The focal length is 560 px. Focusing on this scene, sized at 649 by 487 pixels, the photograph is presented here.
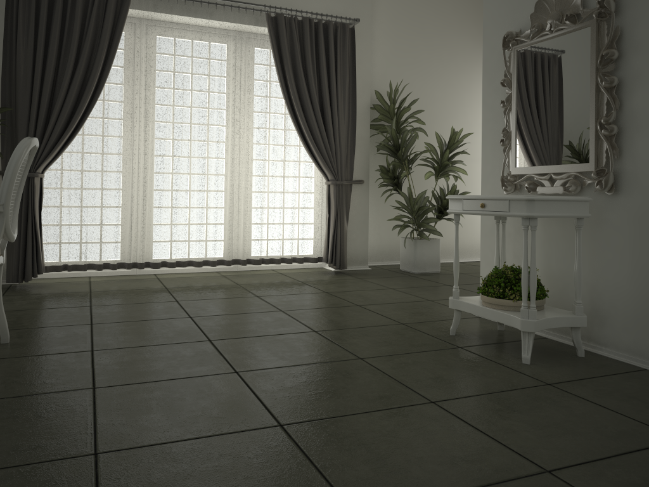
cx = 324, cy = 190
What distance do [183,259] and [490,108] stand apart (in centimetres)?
315

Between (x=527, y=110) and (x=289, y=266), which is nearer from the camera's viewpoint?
(x=527, y=110)

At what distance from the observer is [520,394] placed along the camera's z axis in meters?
2.26

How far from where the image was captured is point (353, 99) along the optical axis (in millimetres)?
5876

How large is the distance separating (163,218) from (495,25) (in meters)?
3.34

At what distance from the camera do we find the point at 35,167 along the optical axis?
15.0 ft

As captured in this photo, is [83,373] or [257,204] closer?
[83,373]

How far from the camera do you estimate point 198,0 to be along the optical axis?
537 centimetres

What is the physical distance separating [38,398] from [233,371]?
77 centimetres

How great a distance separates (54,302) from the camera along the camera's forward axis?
399 centimetres

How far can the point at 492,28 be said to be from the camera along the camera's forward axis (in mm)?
3713

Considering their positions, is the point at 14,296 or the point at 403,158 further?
the point at 403,158

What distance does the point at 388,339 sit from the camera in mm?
3097

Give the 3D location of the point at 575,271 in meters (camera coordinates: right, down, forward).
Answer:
(1.26, 0.41, 2.81)

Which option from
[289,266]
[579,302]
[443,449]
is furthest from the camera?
[289,266]

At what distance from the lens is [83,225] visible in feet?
16.3

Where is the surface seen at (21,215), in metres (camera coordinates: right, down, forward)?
(-2.51, 0.20, 4.62)

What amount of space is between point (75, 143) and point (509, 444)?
438 centimetres

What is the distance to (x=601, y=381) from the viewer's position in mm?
2431

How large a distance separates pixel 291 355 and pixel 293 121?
3.18 metres

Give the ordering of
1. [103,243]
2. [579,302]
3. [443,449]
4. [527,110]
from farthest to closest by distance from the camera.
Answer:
[103,243] > [527,110] > [579,302] > [443,449]

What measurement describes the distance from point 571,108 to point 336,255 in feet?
10.1

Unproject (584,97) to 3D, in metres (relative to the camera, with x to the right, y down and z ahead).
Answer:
(1.36, -0.49, 2.93)
